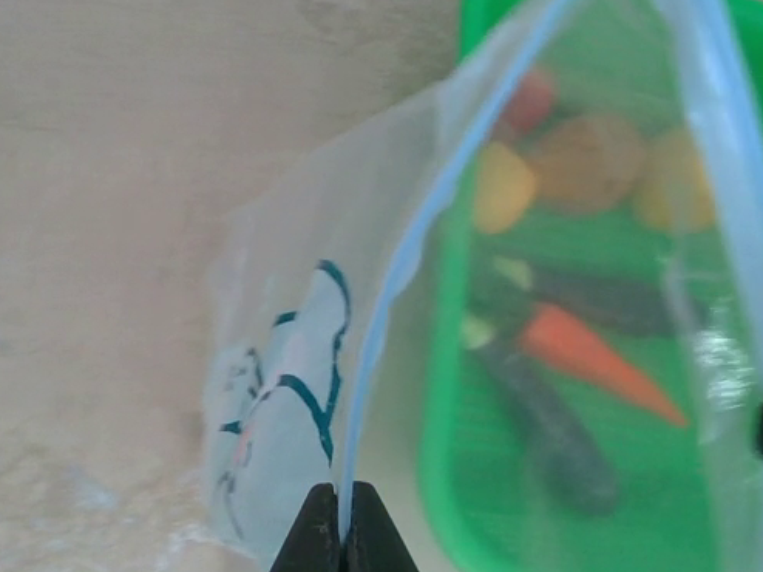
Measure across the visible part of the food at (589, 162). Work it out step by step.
True span ~ 6.4 cm
Opposite edges: (575, 118), (605, 209)
Span in the image = sqrt((605 - 575)**2 + (209 - 118)**2) = 96 px
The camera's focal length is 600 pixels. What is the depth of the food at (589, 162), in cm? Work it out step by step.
Distance from the camera = focal length * true span / span in the image = 600 * 6.4 / 96 = 40.0 cm
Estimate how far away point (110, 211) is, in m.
0.364
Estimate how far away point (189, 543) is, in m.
0.344
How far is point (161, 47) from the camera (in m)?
0.388
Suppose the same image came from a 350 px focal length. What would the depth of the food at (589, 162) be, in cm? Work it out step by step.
Distance from the camera = focal length * true span / span in the image = 350 * 6.4 / 96 = 23.3 cm
